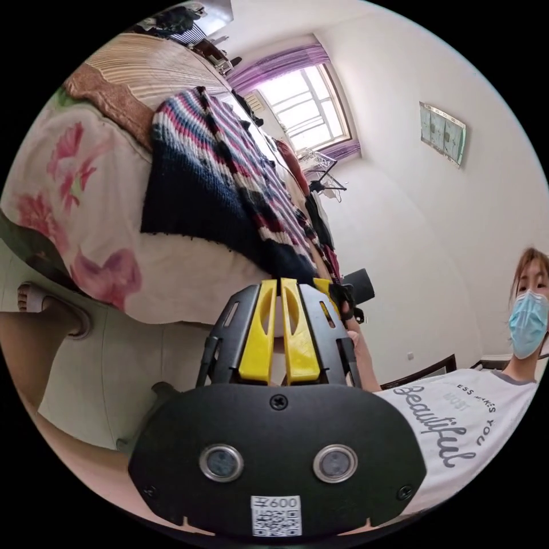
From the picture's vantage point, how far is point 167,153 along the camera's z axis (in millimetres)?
188

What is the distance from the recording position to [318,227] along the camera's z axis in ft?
4.350
